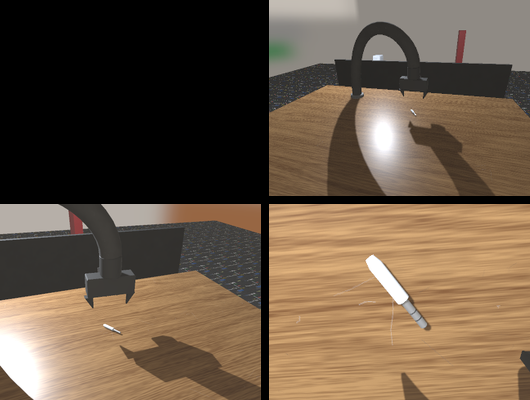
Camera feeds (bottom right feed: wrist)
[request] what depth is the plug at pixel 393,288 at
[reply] 17cm or so.
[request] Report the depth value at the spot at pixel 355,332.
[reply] Roughly 20cm from the viewpoint.
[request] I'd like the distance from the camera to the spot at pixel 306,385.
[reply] The spot at pixel 306,385 sits about 22cm away.
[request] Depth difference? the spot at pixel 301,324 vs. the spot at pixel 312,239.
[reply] Estimated 3cm.
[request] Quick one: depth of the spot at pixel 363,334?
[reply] Roughly 20cm from the viewpoint.
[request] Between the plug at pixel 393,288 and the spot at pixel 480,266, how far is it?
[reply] Estimated: 7cm.
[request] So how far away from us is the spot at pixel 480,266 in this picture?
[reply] Somewhere near 18cm.
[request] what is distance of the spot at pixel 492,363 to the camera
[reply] Roughly 22cm from the viewpoint.
